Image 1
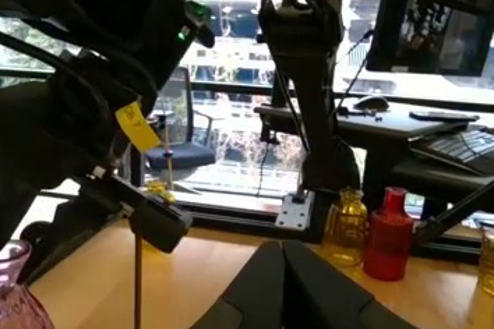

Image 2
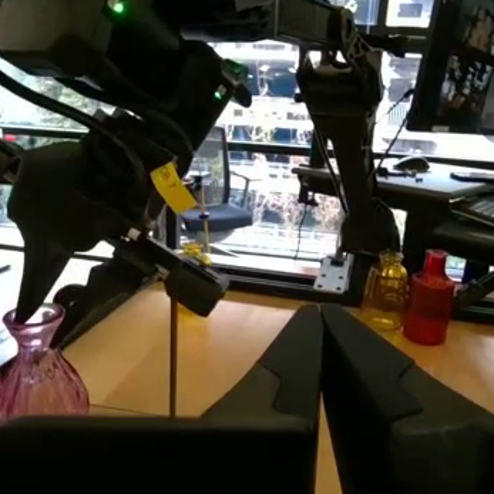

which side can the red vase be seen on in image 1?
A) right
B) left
A
